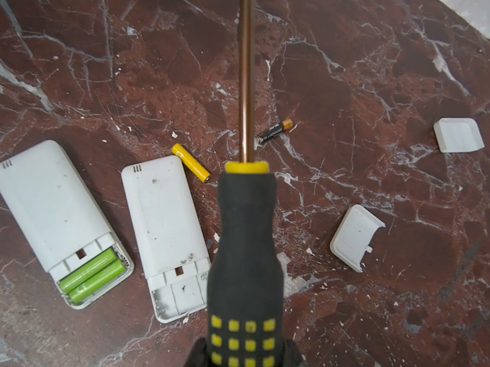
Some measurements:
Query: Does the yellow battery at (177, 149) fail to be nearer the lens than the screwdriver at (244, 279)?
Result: yes
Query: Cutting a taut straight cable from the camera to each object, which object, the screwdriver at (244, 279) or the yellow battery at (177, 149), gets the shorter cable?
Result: the screwdriver
